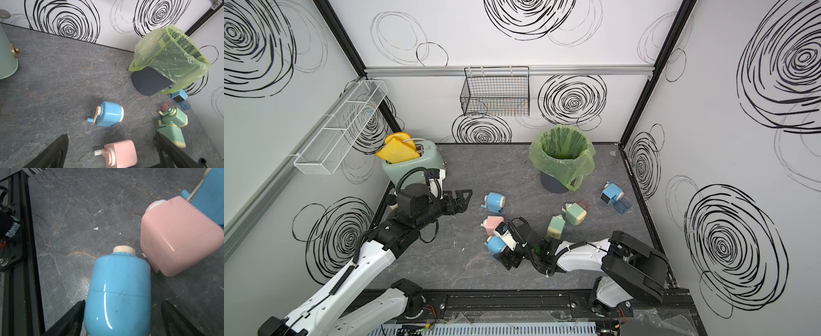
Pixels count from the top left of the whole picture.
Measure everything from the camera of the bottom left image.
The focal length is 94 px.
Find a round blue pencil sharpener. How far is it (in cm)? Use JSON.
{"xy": [118, 284], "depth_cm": 6.8}
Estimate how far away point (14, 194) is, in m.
0.31
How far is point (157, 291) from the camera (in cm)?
13.9
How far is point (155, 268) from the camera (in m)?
0.14
